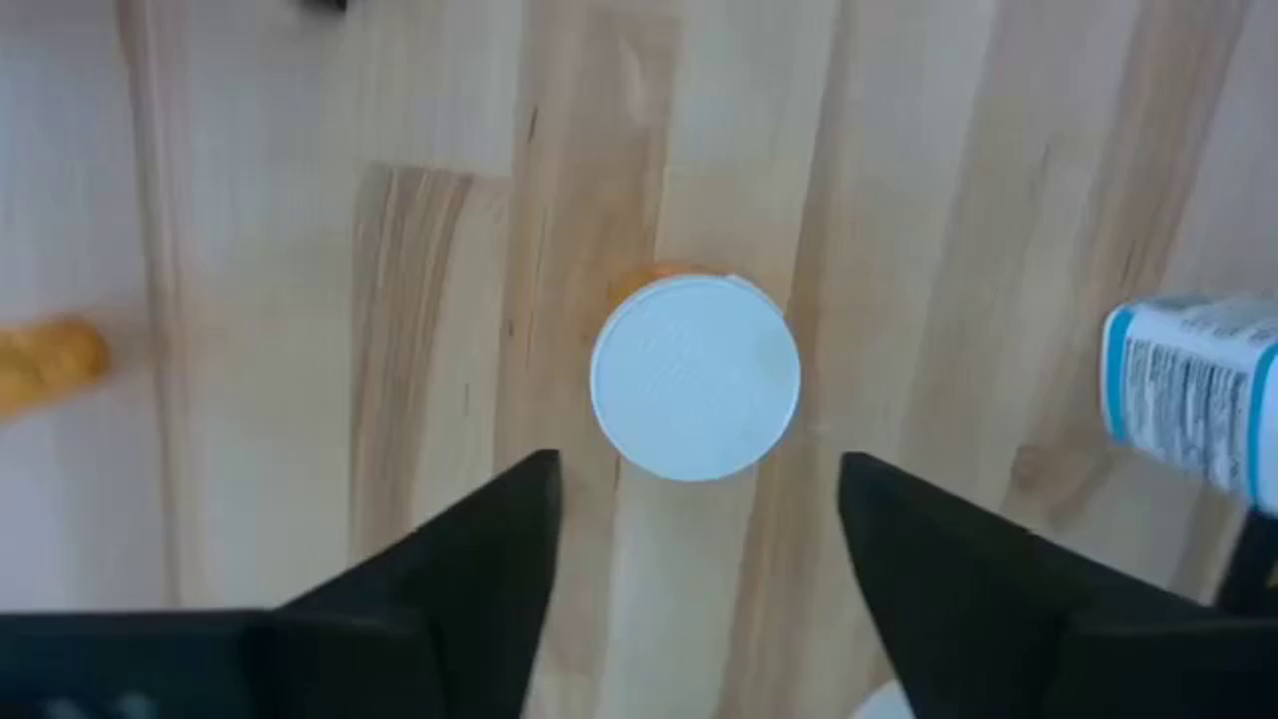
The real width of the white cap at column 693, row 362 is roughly 4cm.
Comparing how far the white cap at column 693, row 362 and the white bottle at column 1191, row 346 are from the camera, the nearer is the white cap.
